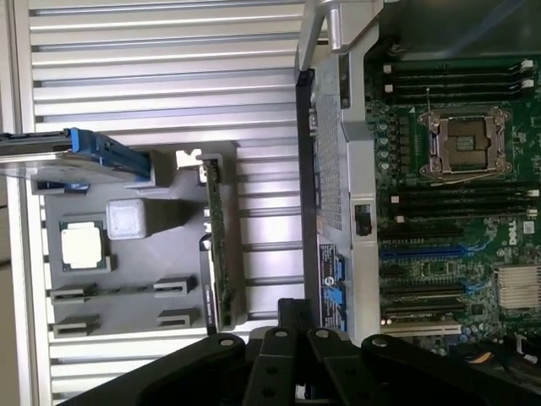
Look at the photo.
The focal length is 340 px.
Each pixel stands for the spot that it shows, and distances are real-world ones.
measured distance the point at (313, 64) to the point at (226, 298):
242 millimetres
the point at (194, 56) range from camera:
377 millimetres
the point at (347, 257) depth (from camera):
222 millimetres
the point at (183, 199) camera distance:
372 millimetres
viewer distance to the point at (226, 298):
335 millimetres
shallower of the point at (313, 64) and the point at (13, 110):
The point at (313, 64)
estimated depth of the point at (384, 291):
360 millimetres
